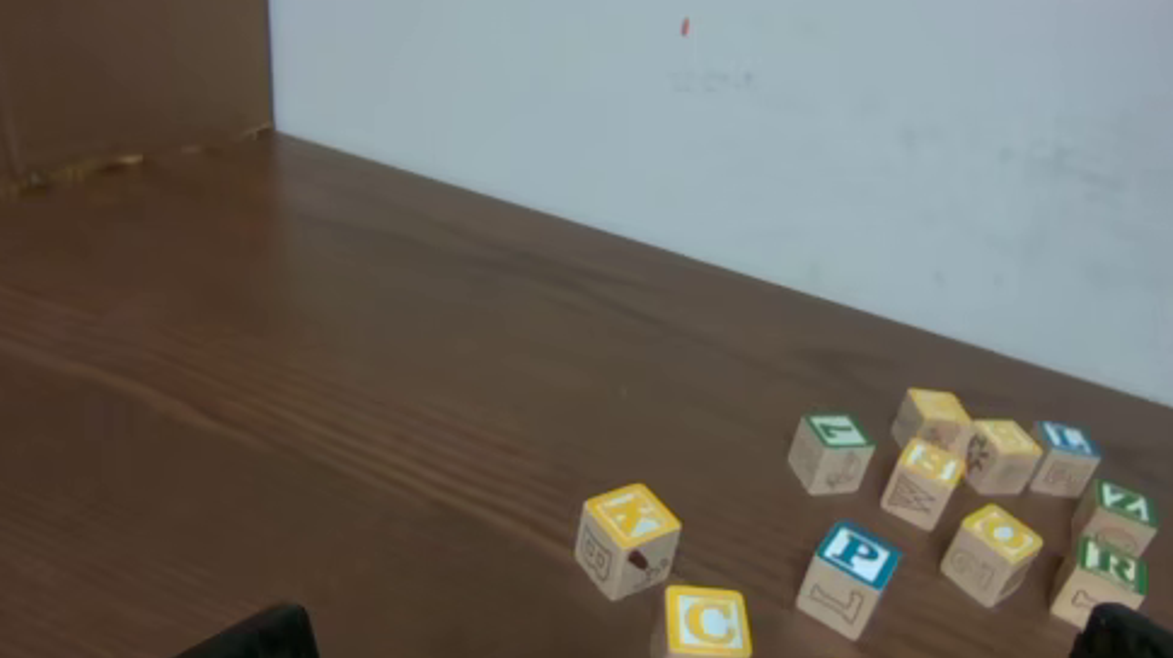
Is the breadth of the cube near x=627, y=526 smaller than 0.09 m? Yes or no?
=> Yes
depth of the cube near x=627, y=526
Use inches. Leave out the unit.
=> 12.3
